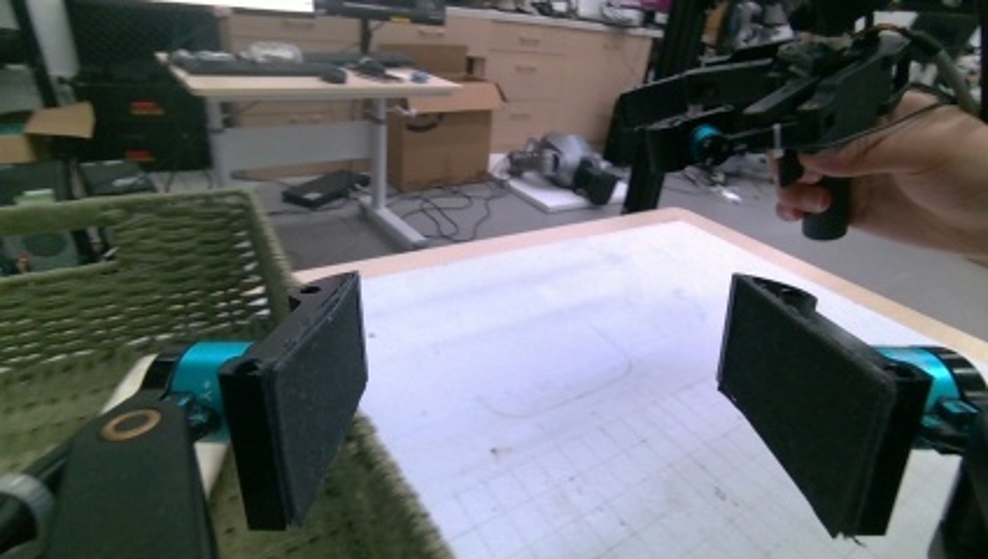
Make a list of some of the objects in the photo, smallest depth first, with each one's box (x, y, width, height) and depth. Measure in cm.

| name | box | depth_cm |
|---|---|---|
| green woven basket | [0, 189, 450, 370] | 37.4 |
| white desk | [298, 210, 690, 349] | 39.3 |
| black keyboard | [170, 56, 170, 21] | 142.4 |
| white desk | [170, 65, 289, 182] | 182.7 |
| cardboard box | [0, 102, 96, 61] | 190.8 |
| wooden drawer cabinet | [221, 14, 138, 30] | 214.0 |
| cardboard box | [380, 44, 123, 147] | 258.6 |
| wooden drawer cabinet | [373, 16, 116, 40] | 275.5 |
| wooden drawer cabinet | [489, 21, 80, 33] | 286.1 |
| wooden drawer cabinet | [485, 51, 81, 51] | 303.8 |
| wooden drawer cabinet | [492, 100, 65, 54] | 317.9 |
| wooden drawer cabinet | [559, 30, 91, 119] | 336.3 |

